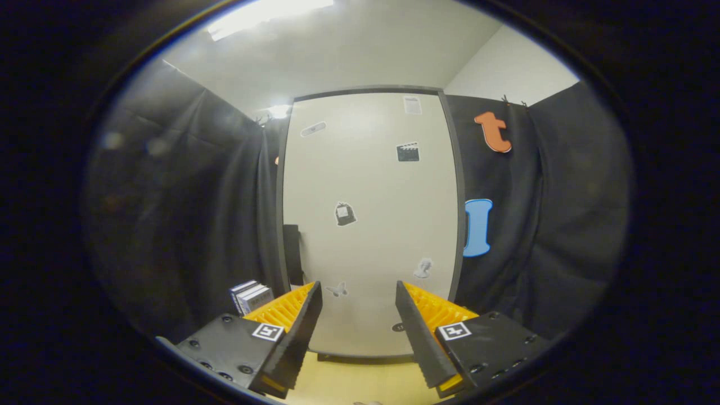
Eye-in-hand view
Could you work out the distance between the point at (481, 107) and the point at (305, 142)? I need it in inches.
39.1in
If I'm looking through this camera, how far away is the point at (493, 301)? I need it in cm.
76.0cm
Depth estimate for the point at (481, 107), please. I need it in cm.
70.6cm
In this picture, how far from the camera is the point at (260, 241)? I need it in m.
0.831m
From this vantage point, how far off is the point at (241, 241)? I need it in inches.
29.2in
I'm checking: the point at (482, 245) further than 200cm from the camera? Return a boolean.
False
